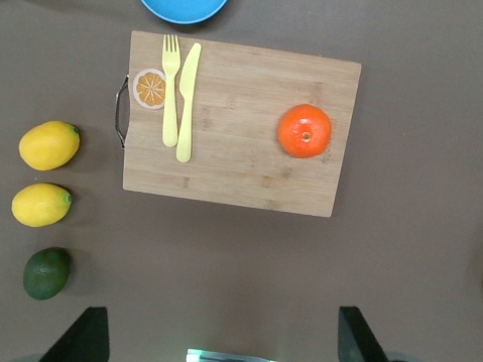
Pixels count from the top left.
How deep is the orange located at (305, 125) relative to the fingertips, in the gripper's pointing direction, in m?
approx. 0.367 meters
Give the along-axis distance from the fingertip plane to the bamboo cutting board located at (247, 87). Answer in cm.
approx. 41.4 centimeters
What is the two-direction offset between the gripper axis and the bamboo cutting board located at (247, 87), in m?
right 0.007 meters / up 0.143 meters
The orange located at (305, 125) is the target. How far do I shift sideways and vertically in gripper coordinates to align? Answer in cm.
right 8.4 centimeters / up 8.7 centimeters
